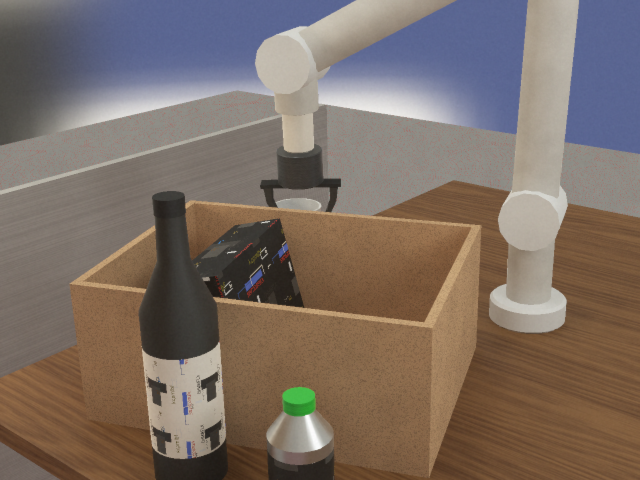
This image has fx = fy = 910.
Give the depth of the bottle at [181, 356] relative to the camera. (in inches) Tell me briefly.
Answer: 33.8 in.
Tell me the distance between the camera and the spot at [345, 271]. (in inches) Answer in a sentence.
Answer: The spot at [345, 271] sits about 47.4 in away.
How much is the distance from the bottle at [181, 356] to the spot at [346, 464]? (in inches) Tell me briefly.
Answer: Straight line: 8.8 in.
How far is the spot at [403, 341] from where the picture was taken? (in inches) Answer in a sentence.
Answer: That's 34.7 in.
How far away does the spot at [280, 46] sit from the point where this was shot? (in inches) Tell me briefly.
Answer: Approximately 47.1 in.
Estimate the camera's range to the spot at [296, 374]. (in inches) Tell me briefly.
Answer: 36.8 in or so.
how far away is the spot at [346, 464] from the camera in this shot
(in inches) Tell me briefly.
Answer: 37.5 in.
